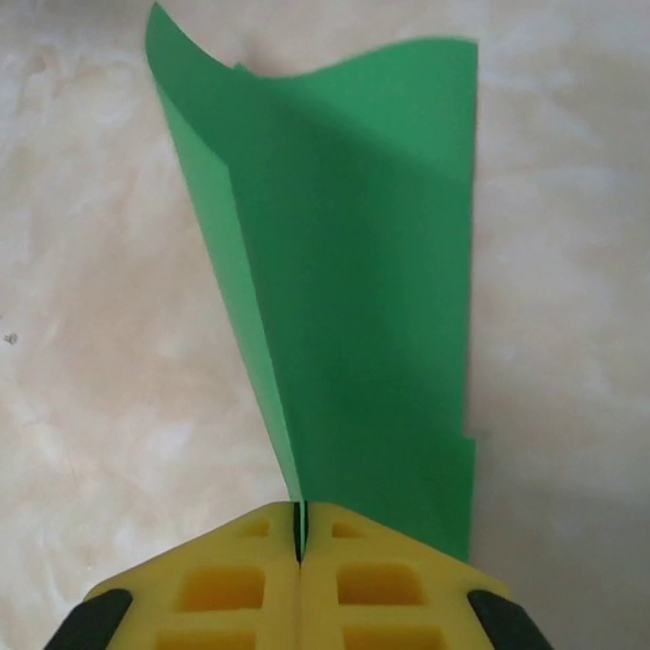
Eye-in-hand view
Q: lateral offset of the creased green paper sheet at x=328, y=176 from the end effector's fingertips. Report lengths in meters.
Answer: 0.007 right
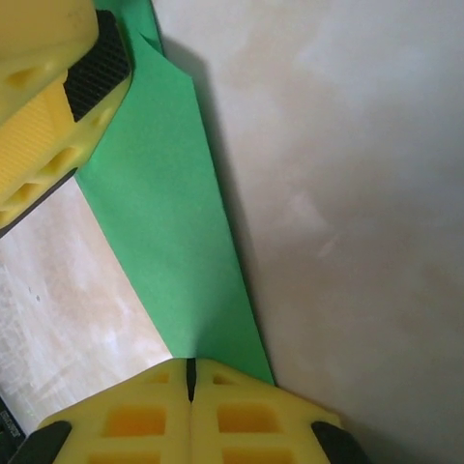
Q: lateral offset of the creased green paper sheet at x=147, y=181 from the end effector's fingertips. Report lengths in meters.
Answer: 0.010 left
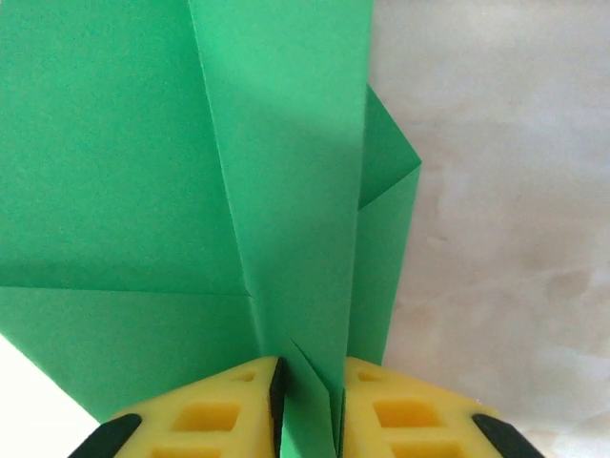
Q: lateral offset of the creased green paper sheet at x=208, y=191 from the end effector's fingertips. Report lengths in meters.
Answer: 0.026 left
